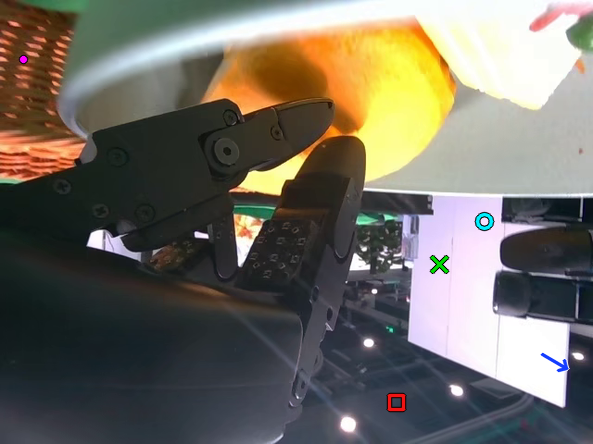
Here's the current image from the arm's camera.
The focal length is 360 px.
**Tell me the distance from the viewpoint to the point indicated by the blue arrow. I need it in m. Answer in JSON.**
{"value_m": 1.88}

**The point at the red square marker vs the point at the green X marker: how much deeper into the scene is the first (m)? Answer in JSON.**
{"value_m": 1.60}

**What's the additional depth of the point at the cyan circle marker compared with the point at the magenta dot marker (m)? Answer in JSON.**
{"value_m": 2.12}

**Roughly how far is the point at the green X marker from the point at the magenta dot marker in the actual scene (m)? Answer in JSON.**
{"value_m": 2.69}

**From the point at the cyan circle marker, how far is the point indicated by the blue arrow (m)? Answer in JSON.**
{"value_m": 0.91}

